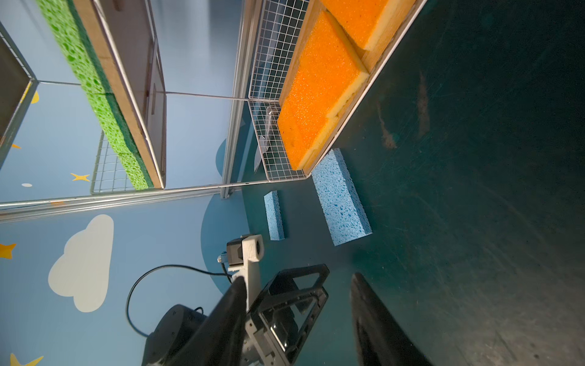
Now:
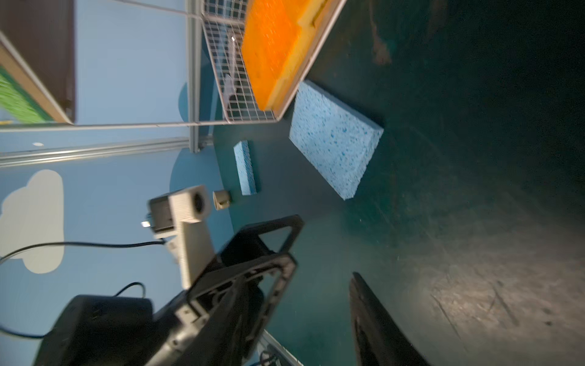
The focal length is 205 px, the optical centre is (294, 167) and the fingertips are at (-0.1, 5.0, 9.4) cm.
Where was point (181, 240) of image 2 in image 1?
[246, 273]
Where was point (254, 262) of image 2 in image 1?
[298, 291]
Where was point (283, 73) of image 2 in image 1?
[313, 145]
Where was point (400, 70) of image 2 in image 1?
[403, 154]
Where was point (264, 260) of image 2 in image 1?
[305, 291]
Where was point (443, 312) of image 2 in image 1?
[460, 352]
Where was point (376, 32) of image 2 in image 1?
[384, 126]
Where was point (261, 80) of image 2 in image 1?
[294, 148]
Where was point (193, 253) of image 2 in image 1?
[251, 285]
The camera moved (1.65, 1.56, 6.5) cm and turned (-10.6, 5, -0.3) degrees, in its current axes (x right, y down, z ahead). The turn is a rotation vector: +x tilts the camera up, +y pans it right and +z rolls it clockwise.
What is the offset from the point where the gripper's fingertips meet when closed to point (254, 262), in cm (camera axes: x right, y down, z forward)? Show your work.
In image 1: (298, 291)
Lens distortion: small
Without the rotation = (298, 291) rotated by (10.6, -5, 0.3) degrees = (280, 244)
Shift in x = 280 − 254 = 26 px
Pixels from centre = 280 − 294 = -14 px
Depth = (focal length × move right − pixels from centre × move ahead) ÷ shift = (205 × 1.65 − (-14) × 6.5) ÷ 26 = (338.25 − (-91)) ÷ 26 = 429.25 ÷ 26 = 16.5 cm
Right of the camera ≈ -3.2 cm
Down from the camera ≈ 7.2 cm
From the fingertips = (right, down, depth) − fingertips = (-3.2, 7.2, 16.5) − (-0.1, 5.0, 9.4) = (-3.1, 2.2, 7.1) cm
If I closed now, would that point be between the fingertips? no
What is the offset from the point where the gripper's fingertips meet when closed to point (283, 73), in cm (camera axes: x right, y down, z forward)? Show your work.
In image 1: (313, 145)
Lens distortion: small, but non-square pixels can throw off triangulation
Estimated depth ≈ 24.9 cm
Right of the camera ≈ -1.4 cm
Down from the camera ≈ -10.6 cm
From the fingertips = (right, down, depth) − fingertips = (-1.4, -10.6, 24.9) − (-0.1, 5.0, 9.4) = (-1.3, -15.6, 15.5) cm
If I closed now, would that point be between the fingertips? no
